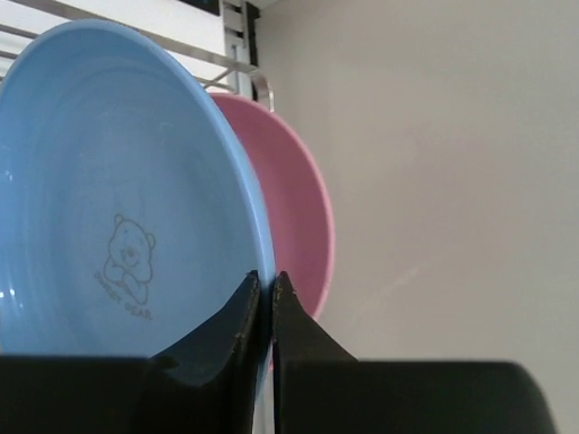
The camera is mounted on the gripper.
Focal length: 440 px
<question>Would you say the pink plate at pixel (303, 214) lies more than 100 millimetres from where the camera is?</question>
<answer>Yep.</answer>
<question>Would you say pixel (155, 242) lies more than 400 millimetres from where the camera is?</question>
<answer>Nope.</answer>
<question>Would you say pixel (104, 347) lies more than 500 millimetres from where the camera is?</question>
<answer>Nope.</answer>
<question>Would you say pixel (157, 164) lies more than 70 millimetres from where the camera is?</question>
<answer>Yep.</answer>
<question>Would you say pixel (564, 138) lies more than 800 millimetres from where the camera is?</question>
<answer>Nope.</answer>
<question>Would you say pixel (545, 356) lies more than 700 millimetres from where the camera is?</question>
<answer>Nope.</answer>
